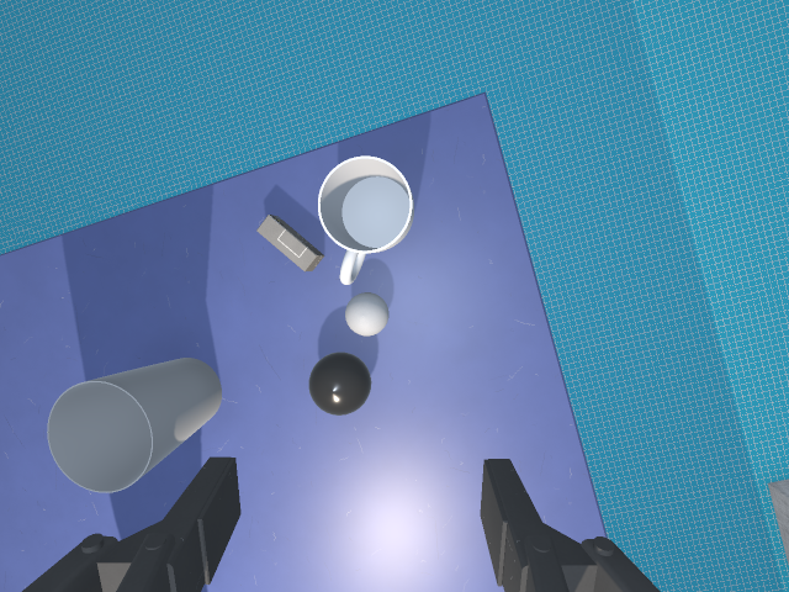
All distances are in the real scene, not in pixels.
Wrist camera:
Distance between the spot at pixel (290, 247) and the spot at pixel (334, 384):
13 cm
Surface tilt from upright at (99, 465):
4°
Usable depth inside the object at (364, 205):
6 cm
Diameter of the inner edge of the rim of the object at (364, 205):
7 cm
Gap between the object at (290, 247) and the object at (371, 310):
5 cm
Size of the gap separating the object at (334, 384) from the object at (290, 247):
8 cm
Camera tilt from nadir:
8°
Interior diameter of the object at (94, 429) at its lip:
9 cm
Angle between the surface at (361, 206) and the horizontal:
0°
